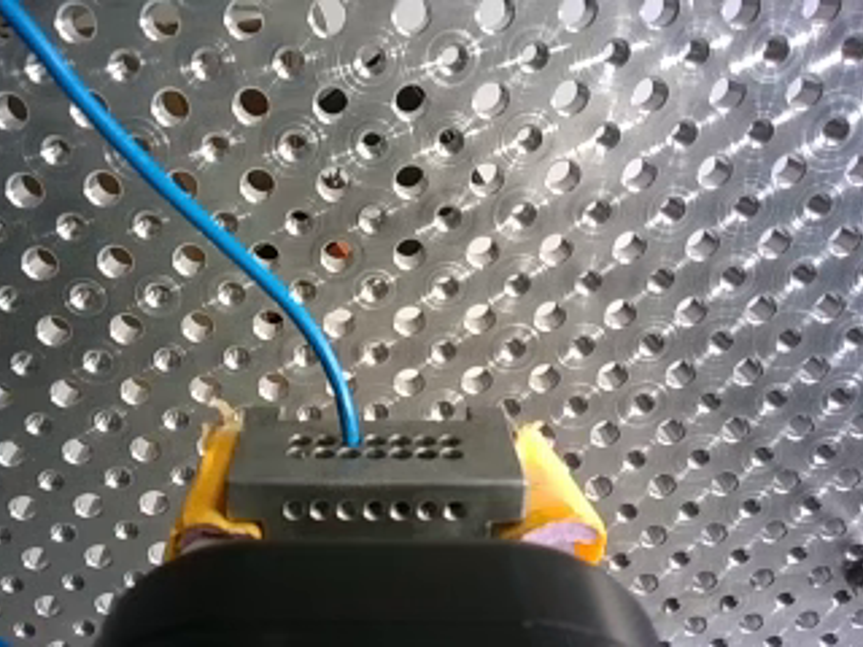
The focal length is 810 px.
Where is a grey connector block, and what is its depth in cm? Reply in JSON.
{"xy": [427, 483], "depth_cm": 11.0}
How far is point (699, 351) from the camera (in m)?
0.239
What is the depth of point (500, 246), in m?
0.223
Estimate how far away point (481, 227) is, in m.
0.220
